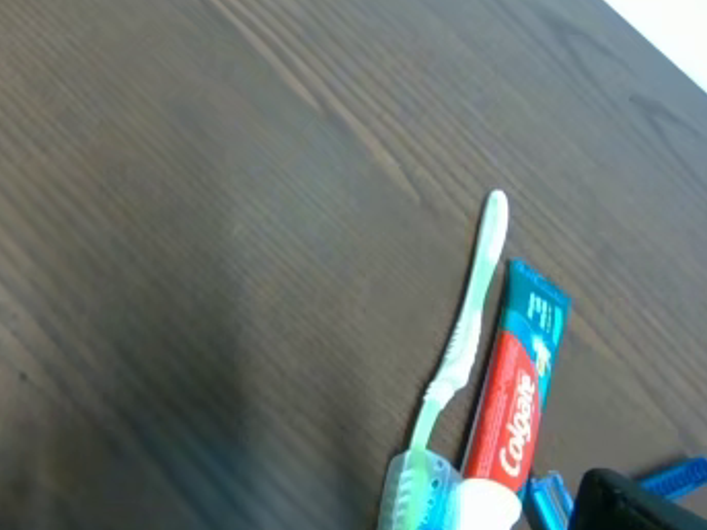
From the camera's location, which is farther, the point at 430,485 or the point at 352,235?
the point at 352,235

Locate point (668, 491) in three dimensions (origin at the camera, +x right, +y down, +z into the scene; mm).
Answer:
(130, 95, 302)

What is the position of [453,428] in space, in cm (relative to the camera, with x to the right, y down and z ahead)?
(3.6, 6.1, 25.9)

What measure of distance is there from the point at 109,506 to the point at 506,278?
0.207 meters

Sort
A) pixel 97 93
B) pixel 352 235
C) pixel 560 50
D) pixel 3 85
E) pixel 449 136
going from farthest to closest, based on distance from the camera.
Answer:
pixel 560 50 → pixel 449 136 → pixel 352 235 → pixel 97 93 → pixel 3 85

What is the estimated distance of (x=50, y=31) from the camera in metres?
0.244

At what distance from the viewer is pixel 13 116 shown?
0.217m

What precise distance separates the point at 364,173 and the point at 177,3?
114 millimetres

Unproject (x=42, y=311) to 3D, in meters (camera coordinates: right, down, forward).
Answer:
(-0.094, 0.014, 0.190)

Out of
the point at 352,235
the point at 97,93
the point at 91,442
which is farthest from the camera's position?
the point at 352,235

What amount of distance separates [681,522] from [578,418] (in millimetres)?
230

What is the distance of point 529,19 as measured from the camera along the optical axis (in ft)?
1.553

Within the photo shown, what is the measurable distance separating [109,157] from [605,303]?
250 millimetres

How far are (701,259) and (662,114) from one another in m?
0.130

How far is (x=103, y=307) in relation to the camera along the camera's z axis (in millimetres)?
203

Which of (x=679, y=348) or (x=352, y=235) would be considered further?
(x=679, y=348)

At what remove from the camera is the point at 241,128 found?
0.904 feet

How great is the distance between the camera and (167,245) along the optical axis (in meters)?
0.227

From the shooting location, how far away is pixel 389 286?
0.277 meters

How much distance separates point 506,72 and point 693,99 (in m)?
0.212

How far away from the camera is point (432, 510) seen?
0.720 ft

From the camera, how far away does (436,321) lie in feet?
0.929

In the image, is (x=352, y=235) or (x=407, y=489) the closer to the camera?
(x=407, y=489)
